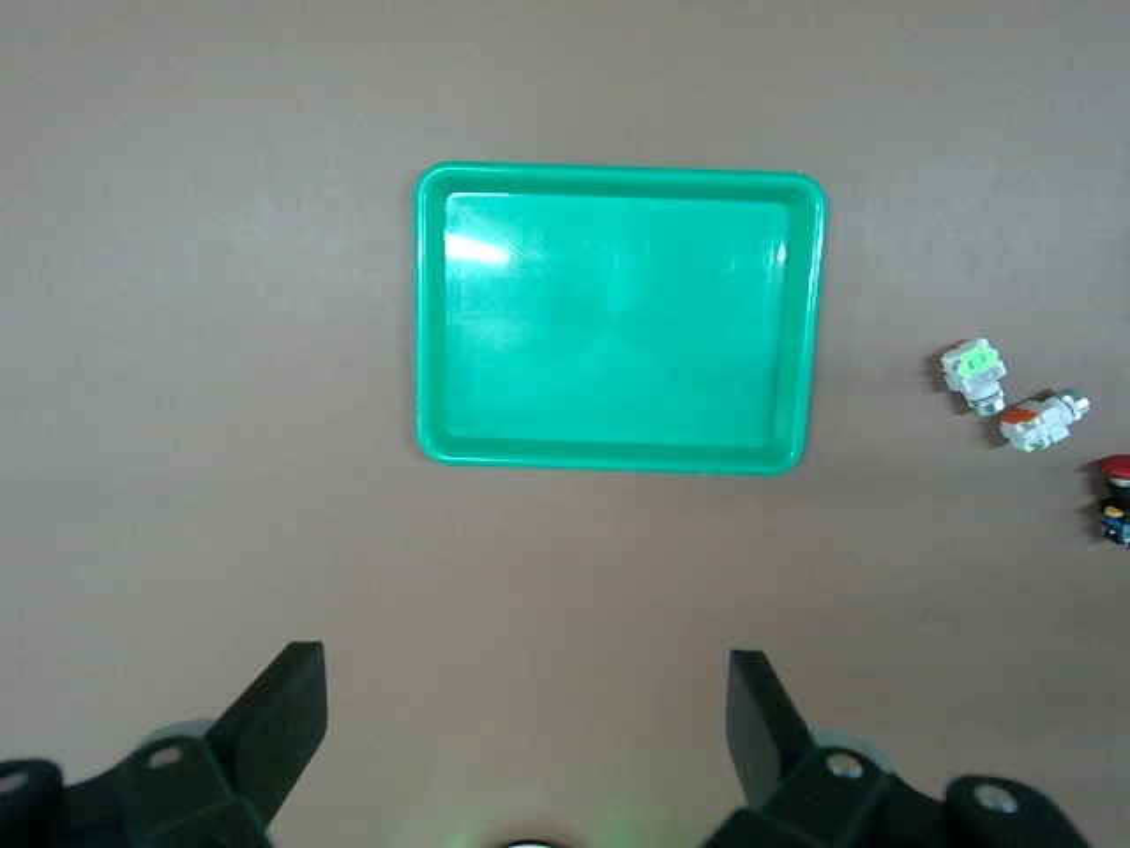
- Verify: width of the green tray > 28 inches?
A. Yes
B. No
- B
